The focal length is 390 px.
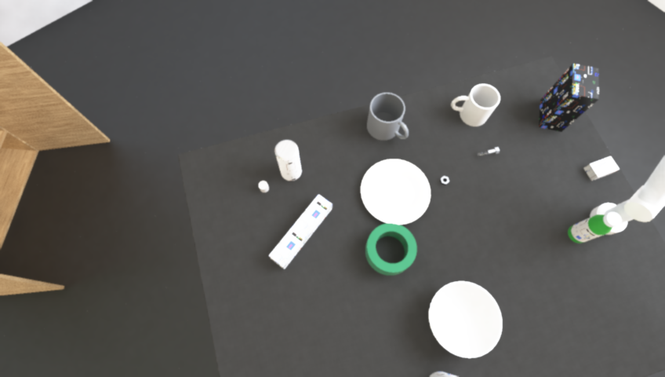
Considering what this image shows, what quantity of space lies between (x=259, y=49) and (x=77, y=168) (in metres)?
1.181

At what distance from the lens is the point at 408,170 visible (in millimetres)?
1022

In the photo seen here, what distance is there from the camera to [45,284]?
67.44 inches

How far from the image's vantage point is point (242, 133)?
212.9cm

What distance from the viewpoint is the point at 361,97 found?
221.6 cm

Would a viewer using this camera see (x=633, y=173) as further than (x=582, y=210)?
Yes

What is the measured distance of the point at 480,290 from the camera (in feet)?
2.875

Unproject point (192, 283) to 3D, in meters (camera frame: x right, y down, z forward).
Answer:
(-0.658, 0.444, 1.852)

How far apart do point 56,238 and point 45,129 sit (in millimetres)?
530

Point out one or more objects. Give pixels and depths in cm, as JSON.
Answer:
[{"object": "box", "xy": [601, 168], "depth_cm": 101.2}, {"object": "mug", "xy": [483, 100], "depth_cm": 107.9}, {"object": "bottle", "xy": [594, 227], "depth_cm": 88.7}]

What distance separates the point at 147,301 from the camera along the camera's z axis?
1820 millimetres

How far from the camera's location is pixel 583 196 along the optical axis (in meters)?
1.014

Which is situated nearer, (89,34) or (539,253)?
(539,253)

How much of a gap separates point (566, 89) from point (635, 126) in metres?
1.625

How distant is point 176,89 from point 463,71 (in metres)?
1.647

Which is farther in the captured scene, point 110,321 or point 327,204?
point 110,321

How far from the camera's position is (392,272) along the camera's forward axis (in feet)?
2.936

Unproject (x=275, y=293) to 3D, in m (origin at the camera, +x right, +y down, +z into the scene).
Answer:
(-0.133, 0.245, 0.923)
